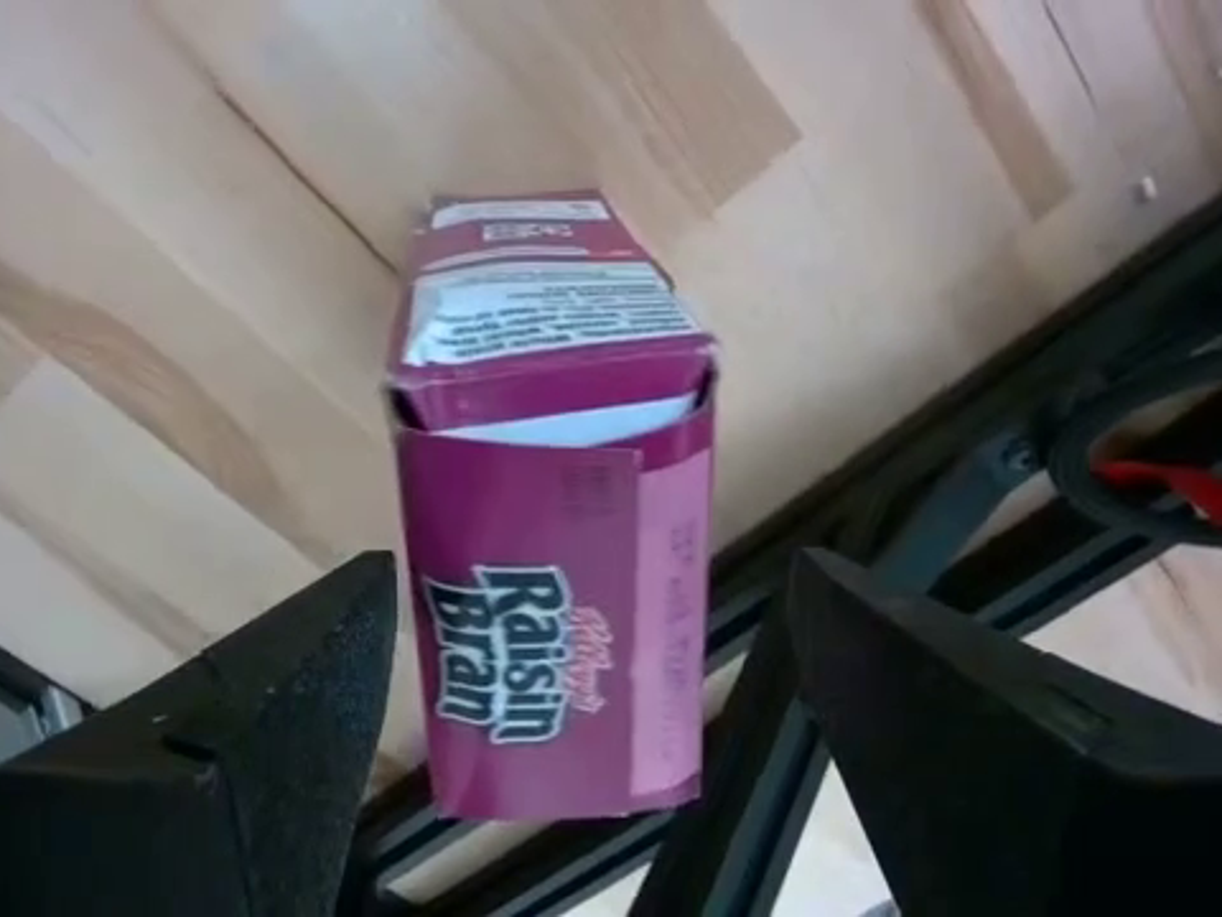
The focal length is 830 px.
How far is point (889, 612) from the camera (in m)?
0.084
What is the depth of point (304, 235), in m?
0.204
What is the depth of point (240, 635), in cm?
7.9
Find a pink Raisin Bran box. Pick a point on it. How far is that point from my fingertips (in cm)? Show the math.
Where the fingertips would meet: at (614, 592), depth ~ 10.9 cm
Pink Raisin Bran box: at (546, 510), depth ~ 9.6 cm
Ahead = object depth - fingertip depth = 9.6 - 10.9 = -1.3 cm
Right of the fingertips ~ -0.9 cm
Down from the fingertips ~ -1.2 cm
Straight-line distance = sqrt(ahead**2 + right**2 + down**2) = sqrt((-1.3)**2 + (-0.9)**2 + (-1.2)**2) = 2.0 cm
